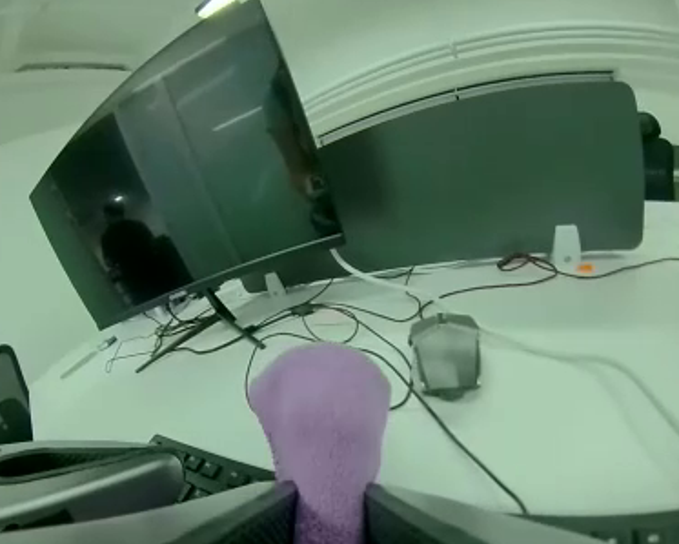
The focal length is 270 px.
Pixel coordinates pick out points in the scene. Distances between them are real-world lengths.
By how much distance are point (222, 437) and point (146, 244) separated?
37.6 centimetres

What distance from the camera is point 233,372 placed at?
1.091 feet

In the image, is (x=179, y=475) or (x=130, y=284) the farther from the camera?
(x=130, y=284)

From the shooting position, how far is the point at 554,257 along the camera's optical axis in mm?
364

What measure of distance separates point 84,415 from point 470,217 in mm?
763

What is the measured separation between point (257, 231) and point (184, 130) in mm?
182

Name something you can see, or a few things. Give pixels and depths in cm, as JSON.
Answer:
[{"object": "cloth", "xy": [323, 432], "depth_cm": 9.7}]

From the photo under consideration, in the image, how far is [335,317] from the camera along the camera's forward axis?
40.3 cm

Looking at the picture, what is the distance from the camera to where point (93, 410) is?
14.10 inches

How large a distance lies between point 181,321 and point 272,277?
0.293m

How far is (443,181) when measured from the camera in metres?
0.412

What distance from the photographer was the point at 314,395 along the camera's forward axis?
10.9cm

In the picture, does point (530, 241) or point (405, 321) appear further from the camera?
point (530, 241)

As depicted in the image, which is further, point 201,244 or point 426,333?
point 201,244

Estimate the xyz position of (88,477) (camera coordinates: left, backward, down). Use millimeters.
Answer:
(93, -58, 68)

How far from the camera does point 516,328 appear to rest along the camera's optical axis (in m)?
0.250

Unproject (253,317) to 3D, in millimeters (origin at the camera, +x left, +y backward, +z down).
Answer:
(168, -521, 85)

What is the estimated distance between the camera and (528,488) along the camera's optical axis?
0.101 metres
